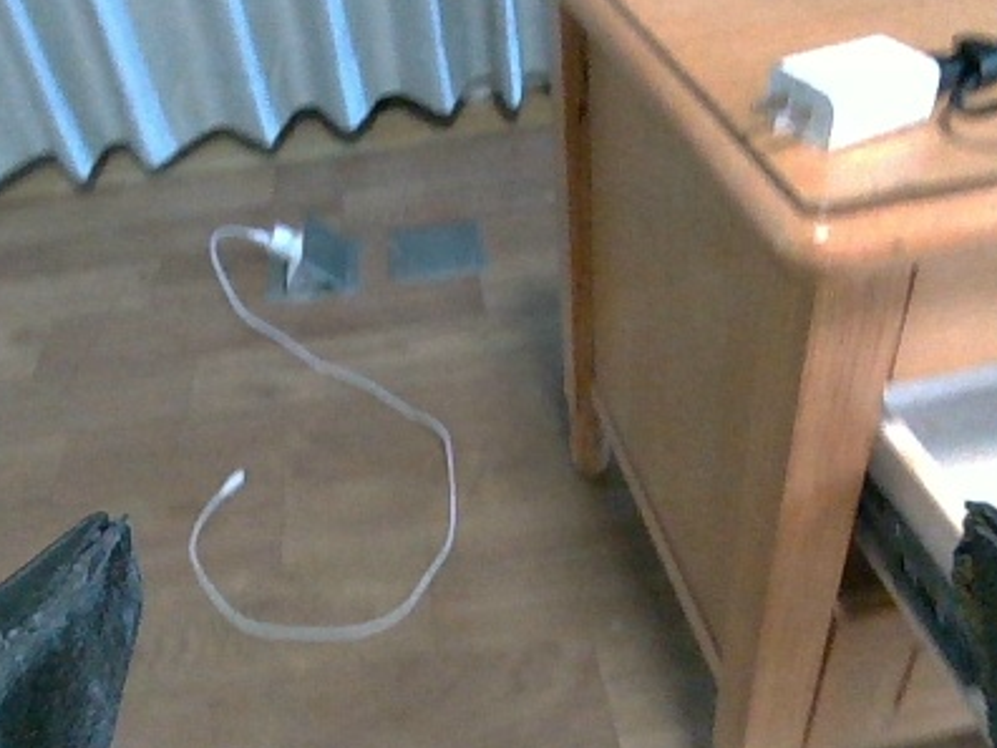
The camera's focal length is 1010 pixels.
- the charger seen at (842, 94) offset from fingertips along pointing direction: 0.271 m
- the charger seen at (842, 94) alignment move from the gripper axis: 0.135 m right, 0.027 m down
